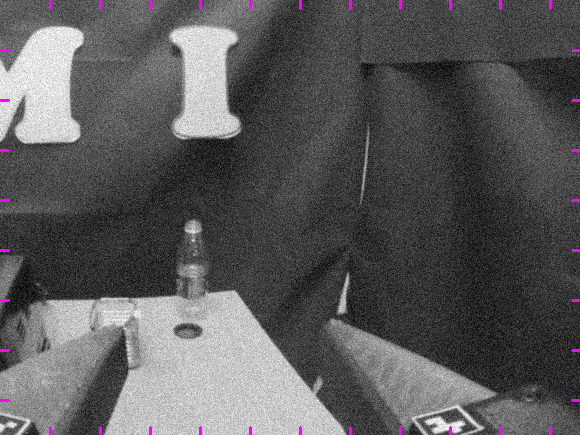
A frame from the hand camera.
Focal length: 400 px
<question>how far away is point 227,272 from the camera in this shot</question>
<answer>Looks like 993 millimeters.</answer>
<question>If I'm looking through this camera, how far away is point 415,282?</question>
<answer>Depth: 942 millimeters.</answer>
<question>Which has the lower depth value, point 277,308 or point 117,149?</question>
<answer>Point 117,149, by the look of it.</answer>
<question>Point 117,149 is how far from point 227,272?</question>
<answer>The distance is about 453 millimeters.</answer>
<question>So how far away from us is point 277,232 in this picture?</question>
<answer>The camera is 1033 millimeters from point 277,232.</answer>
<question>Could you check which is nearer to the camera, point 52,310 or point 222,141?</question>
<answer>Point 52,310, it seems.</answer>
